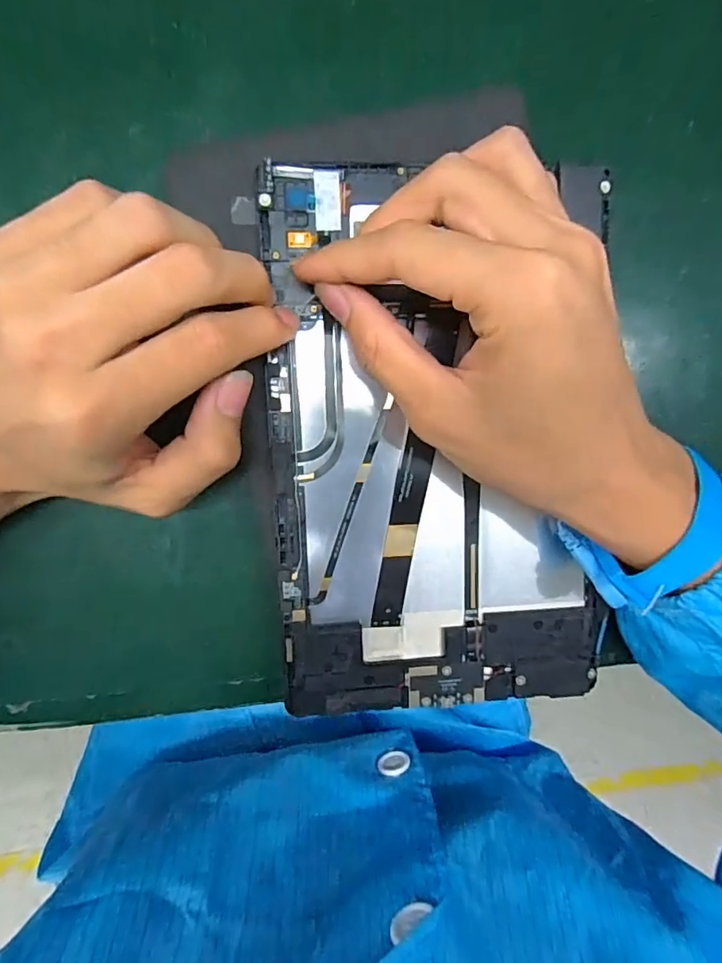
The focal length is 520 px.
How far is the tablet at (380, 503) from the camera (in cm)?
23.5
